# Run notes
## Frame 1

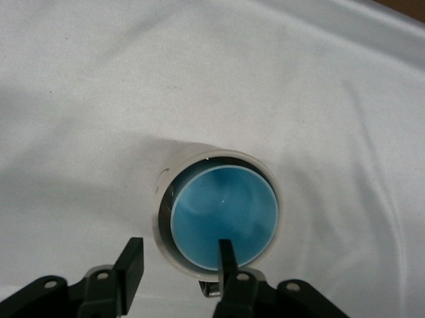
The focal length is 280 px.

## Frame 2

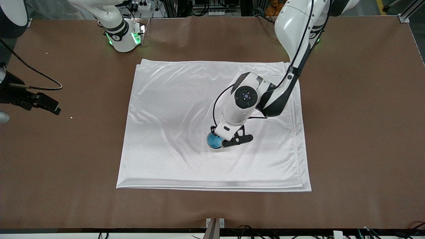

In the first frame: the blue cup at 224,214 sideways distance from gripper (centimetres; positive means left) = -3
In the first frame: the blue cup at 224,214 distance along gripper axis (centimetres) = 8
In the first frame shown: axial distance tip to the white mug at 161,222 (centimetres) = 2
